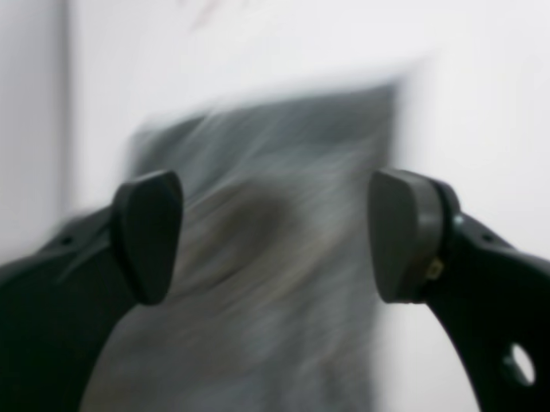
Of point (329,82) and point (462,155), is the latter farther from the camera? Nope
Which one's further back, point (404,363) or point (527,211)? Tell me briefly. Of point (404,363) and point (527,211), the one farther from the camera is point (404,363).
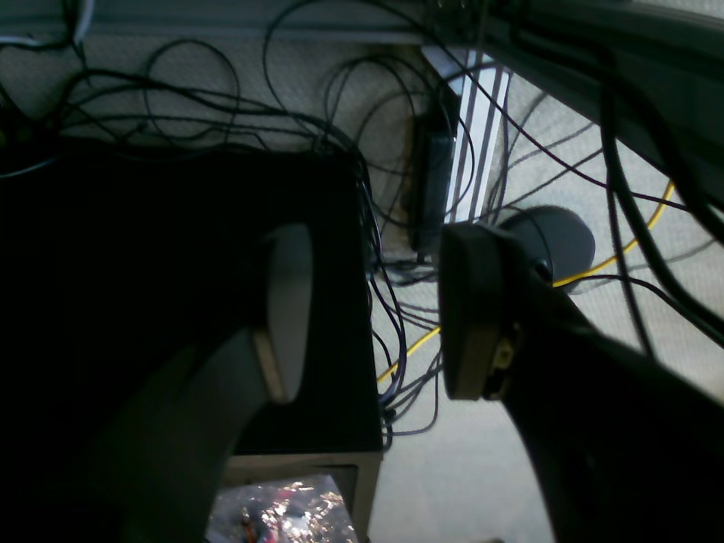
Of point (279,127) and point (511,211), is the latter farther from the camera? Yep
